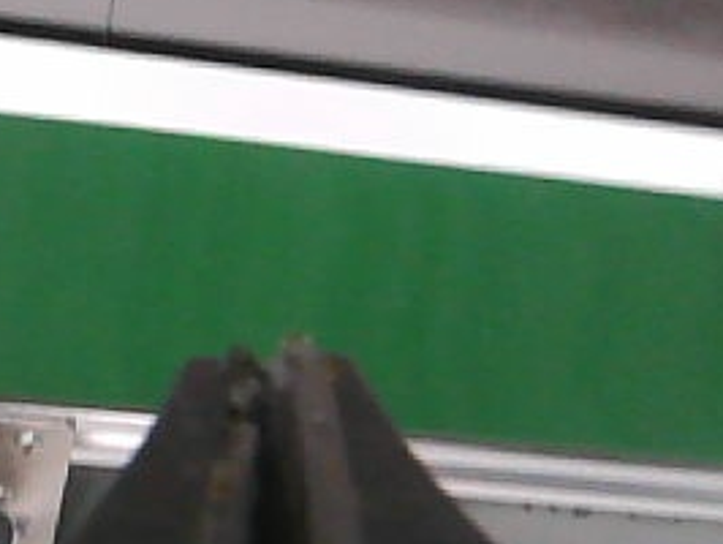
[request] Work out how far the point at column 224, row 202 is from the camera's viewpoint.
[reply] 46.1cm
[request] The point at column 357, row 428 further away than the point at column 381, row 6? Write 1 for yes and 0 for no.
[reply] 0
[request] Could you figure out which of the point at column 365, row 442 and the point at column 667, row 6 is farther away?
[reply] The point at column 667, row 6
